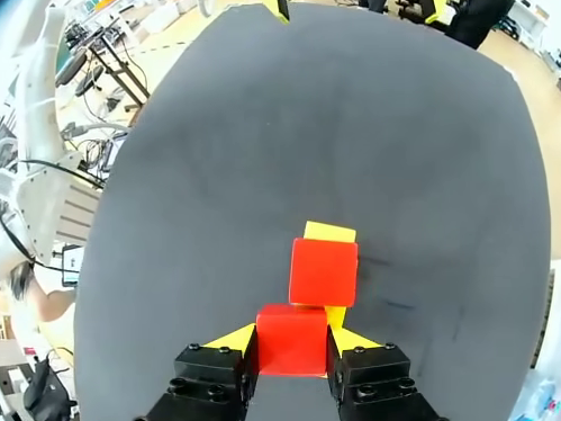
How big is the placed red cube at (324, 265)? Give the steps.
True size ≈ 3.0 cm
Edges: (321, 306), (326, 241)
Size in pixels = √((326 - 321)² + (306 - 241)²) = 65 px
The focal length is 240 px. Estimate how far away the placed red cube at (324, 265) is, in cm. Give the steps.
Depth = focal length · true size / size in pixels = 240 · 3.0 / 65 = 11.1 cm
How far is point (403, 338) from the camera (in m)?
0.21
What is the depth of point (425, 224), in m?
0.22
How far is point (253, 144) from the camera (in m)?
0.25
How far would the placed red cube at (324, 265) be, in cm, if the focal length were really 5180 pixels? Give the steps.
Depth = focal length · true size / size in pixels = 5180 · 3.0 / 65 = 239.1 cm
